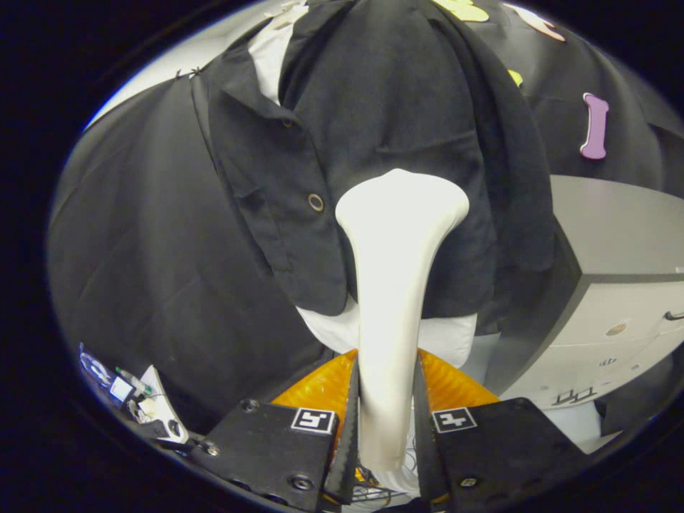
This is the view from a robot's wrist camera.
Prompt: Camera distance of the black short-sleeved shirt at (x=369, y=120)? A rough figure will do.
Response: about 18 centimeters

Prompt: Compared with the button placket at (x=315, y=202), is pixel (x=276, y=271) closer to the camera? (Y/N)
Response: N

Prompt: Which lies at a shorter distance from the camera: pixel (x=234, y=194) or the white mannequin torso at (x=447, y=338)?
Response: the white mannequin torso at (x=447, y=338)

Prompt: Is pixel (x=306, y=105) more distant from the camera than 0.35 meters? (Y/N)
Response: N

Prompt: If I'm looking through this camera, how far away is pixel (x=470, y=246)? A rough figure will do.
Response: about 20 centimeters

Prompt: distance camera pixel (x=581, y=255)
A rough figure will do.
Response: about 13 centimeters

